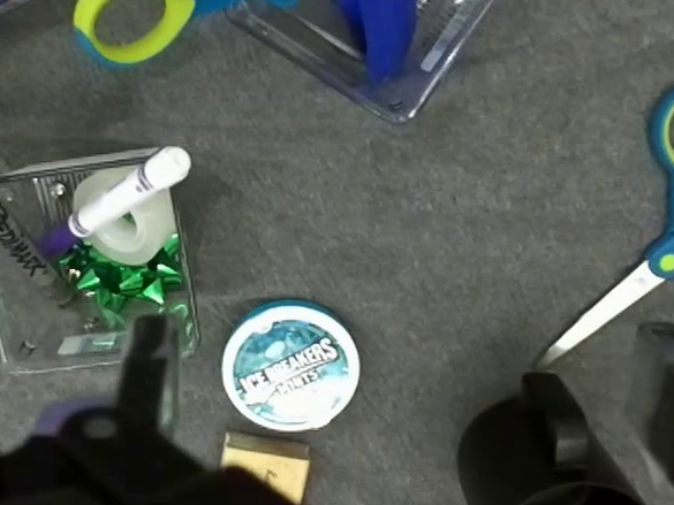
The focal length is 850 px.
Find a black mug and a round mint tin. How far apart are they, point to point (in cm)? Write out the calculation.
Black mug: at (545, 483), depth ≈ 40.9 cm
Round mint tin: at (288, 372), depth ≈ 48.2 cm
Difference in the image plane ≈ 12.9 cm
Depth difference = 48.2 - 40.9 = 7.3 cm
Distance = sqrt(difference in the image plane^2 + depth difference^2) = sqrt(12.9^2 + 7.3^2) = 14.8 cm
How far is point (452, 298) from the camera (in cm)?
48.5
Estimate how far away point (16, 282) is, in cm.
49.0
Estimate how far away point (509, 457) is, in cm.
44.4
